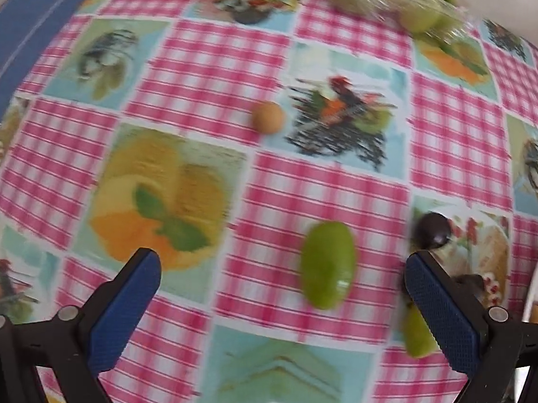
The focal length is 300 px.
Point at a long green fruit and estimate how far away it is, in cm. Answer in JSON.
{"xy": [328, 270], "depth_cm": 16.4}
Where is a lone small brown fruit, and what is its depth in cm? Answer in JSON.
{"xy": [268, 116], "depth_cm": 21.4}
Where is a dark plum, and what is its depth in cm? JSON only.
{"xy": [432, 228], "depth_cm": 18.8}
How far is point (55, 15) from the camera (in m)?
0.284
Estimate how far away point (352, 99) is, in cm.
24.9
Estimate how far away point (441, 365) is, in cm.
16.4
